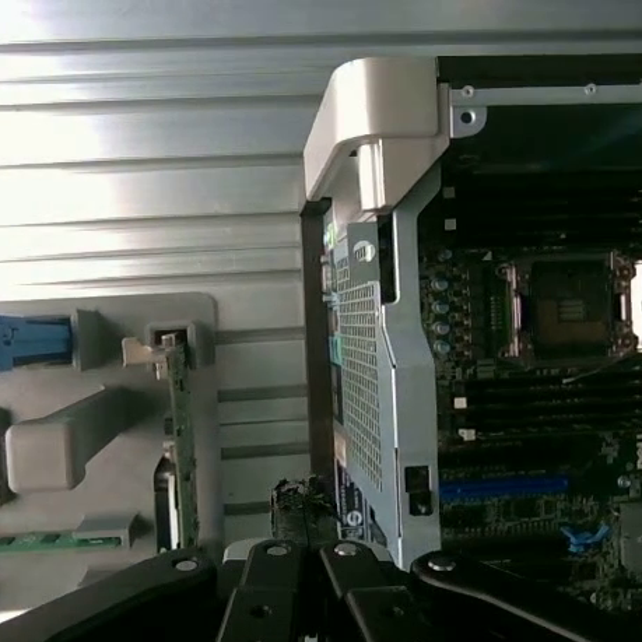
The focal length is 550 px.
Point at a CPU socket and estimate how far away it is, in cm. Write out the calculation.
Pixel: (567, 301)
Edge pixels: (509, 311), (630, 307)
Span in pixels = √((630 − 509)² + (311 − 307)²) = 121 px
True span ≈ 8.2 cm
Distance from the camera = focal length × true span / span in pixels = 550 × 8.2 / 121 = 37.3 cm
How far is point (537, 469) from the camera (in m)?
0.373
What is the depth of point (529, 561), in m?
0.376
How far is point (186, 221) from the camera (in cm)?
37.5
